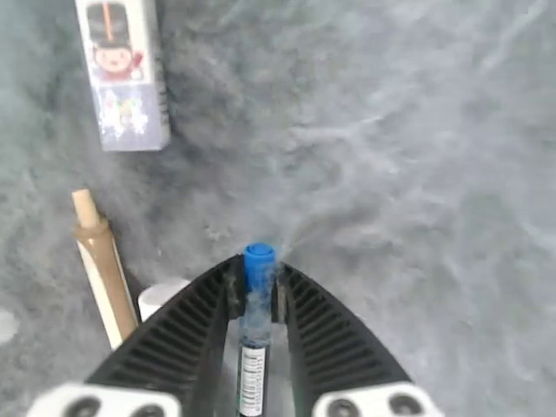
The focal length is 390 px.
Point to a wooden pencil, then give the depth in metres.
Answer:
[100, 261], 0.129 metres

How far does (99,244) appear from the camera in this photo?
128mm

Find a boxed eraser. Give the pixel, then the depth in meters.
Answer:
(122, 73), 0.104 meters

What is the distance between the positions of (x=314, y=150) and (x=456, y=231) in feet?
0.184

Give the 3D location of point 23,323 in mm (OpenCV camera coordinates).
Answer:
(-95, 42, 142)

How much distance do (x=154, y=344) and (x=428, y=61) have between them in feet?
0.350

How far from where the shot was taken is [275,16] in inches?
4.37

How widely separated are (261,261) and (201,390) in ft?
0.143

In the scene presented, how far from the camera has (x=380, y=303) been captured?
0.464 feet

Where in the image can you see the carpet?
(391, 130)

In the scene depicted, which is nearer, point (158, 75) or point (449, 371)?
point (158, 75)

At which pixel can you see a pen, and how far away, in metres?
[253,334], 0.125 metres

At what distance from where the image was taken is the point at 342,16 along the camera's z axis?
11.1 cm

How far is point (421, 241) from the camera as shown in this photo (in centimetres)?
13.4

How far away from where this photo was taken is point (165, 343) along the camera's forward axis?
9.2cm

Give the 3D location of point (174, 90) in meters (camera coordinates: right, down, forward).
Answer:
(-0.033, -0.035, 0.117)

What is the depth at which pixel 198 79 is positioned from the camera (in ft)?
0.380

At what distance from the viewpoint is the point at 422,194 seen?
0.129m

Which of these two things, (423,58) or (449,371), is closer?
(423,58)

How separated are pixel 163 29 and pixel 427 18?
75 millimetres
